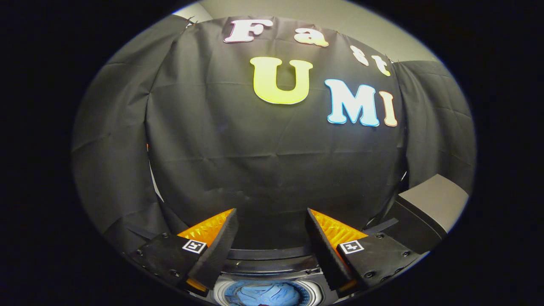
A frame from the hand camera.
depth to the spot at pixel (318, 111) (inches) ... 24.9
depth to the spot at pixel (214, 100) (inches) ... 19.9
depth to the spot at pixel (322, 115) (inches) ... 25.2
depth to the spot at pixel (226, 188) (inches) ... 23.7
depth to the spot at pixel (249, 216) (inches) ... 26.7
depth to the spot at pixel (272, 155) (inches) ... 25.1
